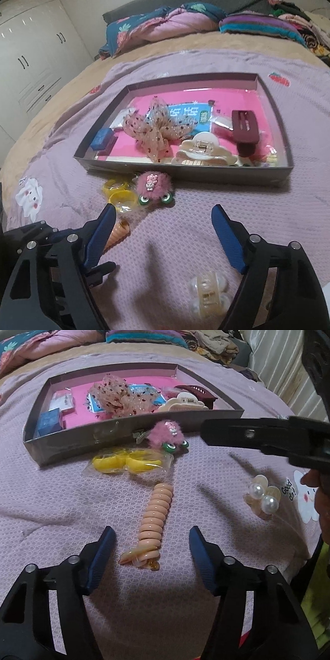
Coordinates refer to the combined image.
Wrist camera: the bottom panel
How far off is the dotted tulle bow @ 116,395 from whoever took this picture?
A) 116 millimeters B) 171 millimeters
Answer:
B
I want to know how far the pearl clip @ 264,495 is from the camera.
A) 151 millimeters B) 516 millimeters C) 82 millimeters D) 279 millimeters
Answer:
A
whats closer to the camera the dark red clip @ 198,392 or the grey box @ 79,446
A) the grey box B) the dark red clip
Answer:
A
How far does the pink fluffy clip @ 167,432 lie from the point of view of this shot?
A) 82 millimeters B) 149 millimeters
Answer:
B
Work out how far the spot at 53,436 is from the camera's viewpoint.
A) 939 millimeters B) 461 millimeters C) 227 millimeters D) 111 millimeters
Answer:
D
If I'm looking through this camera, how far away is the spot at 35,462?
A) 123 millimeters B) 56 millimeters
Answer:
A
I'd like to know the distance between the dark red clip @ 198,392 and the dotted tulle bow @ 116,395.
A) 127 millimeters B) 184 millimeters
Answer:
A
